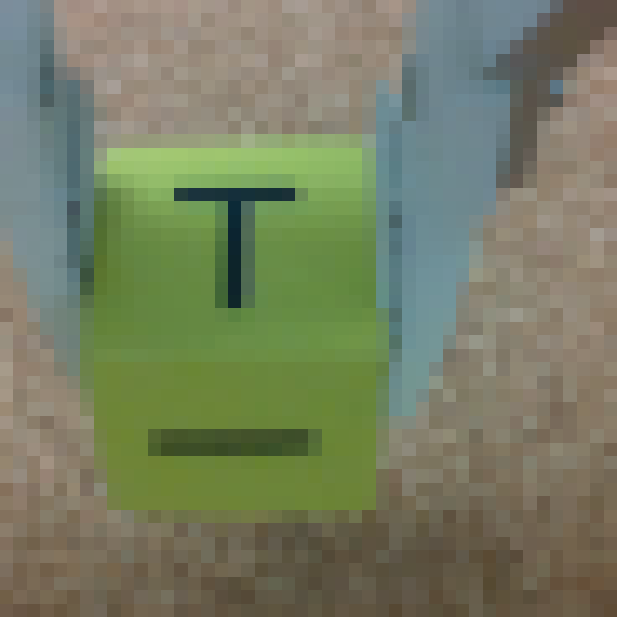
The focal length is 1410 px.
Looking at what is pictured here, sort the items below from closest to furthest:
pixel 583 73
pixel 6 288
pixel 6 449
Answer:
pixel 6 449 < pixel 6 288 < pixel 583 73

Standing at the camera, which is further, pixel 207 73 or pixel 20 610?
pixel 207 73

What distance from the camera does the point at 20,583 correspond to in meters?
0.23

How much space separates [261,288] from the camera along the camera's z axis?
0.18 metres

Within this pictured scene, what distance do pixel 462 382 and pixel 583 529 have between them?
3.7 cm

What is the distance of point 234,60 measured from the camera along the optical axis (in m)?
0.33

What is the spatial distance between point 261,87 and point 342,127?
0.02 meters

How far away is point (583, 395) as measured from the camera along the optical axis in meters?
0.26

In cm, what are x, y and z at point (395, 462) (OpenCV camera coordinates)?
(1.5, 2.7, 24.7)

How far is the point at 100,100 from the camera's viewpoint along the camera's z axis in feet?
1.06

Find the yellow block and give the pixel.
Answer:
[248,328]

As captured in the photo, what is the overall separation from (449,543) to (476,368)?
39 millimetres

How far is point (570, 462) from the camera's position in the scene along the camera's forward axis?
247 mm

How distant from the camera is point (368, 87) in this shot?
32.4cm

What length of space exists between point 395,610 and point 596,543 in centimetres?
3.6

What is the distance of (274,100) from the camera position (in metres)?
0.32

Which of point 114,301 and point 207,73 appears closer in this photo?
point 114,301

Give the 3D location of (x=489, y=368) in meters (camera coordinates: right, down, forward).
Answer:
(0.033, 0.011, 0.262)
